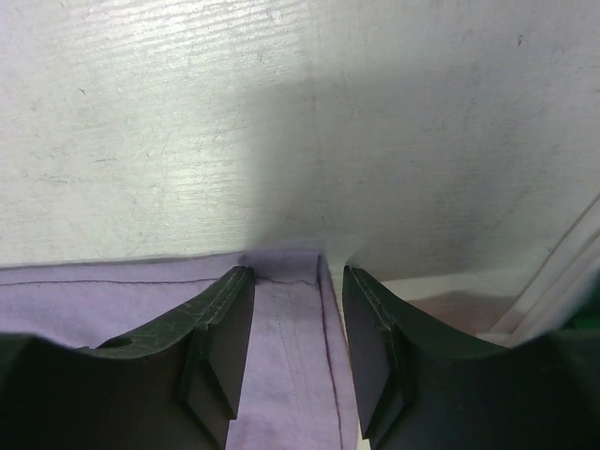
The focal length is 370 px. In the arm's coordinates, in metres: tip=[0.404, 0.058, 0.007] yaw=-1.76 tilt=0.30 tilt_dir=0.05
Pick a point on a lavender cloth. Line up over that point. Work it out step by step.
Lavender cloth: at (296, 403)
Going straight down, the gripper lands at: (291, 267)
Offset right in the image: about 0.003 m
Offset up in the image: about -0.097 m
Image right, in the arm's axes = (cos(yaw), sin(yaw)) = (cos(-1.76), sin(-1.76)) = (-0.188, -0.982)
Image up, in the arm's axes = (-sin(yaw), cos(yaw)) = (0.982, -0.188)
Move = offset right * image right + offset up * image up = 0.003 * (-0.188, -0.982) + (-0.097) * (0.982, -0.188) = (-0.096, 0.015) m
Goal = tip + move = (0.404, 0.058) + (-0.096, 0.015) = (0.308, 0.073) m
Length of the move = sqrt((-0.096)^2 + 0.015^2) = 0.097 m
Already lined up (within 0.02 m)? 0.097 >= 0.02, so no
